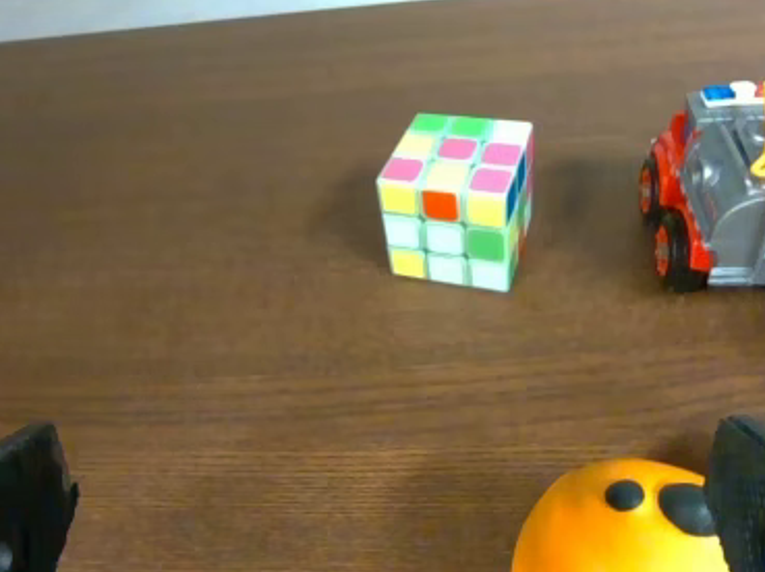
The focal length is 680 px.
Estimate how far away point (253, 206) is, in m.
0.379
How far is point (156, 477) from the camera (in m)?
0.254
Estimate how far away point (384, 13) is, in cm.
56.8
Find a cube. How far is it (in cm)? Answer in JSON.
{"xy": [457, 175], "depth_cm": 28.3}
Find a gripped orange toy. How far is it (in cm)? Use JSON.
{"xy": [616, 535], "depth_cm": 16.6}
